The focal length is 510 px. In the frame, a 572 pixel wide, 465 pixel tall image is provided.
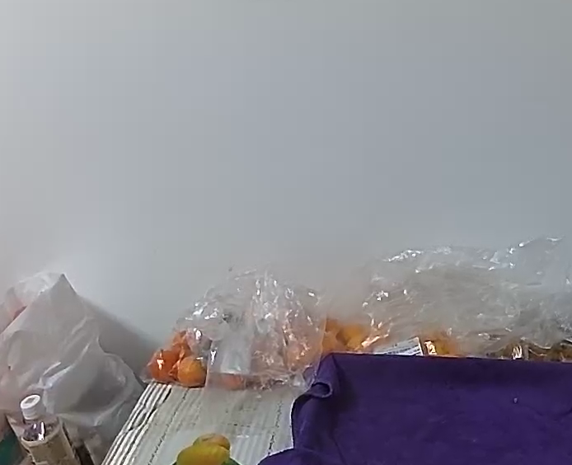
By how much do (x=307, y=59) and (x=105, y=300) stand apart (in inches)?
17.98

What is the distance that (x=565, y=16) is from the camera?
1.783 feet

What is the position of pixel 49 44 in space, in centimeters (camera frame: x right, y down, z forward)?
(-36.5, -30.3, 67.6)

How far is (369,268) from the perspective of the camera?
0.647m

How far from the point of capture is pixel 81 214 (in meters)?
0.732

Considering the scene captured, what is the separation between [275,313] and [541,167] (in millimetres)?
385

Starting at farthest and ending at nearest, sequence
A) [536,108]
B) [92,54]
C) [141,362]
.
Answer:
[141,362]
[92,54]
[536,108]

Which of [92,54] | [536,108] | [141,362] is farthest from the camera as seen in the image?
[141,362]

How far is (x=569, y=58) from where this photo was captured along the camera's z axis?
55.6 centimetres

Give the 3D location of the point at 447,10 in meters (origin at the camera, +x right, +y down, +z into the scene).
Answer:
(0.178, -0.290, 0.576)

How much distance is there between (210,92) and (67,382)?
41.7cm

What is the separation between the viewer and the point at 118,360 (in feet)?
2.335

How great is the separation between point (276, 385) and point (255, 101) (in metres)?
0.357

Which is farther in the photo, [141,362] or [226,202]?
[141,362]

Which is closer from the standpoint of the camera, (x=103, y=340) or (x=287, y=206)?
(x=287, y=206)

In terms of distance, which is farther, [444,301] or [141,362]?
[141,362]

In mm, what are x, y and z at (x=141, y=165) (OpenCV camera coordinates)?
(-205, -102, 697)

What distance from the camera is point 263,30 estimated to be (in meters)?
0.625

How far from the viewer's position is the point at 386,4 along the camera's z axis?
58.9 cm

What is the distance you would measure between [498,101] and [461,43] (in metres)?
0.088

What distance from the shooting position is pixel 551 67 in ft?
1.851

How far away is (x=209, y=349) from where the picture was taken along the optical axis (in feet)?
1.937

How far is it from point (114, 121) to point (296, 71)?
26.1 cm
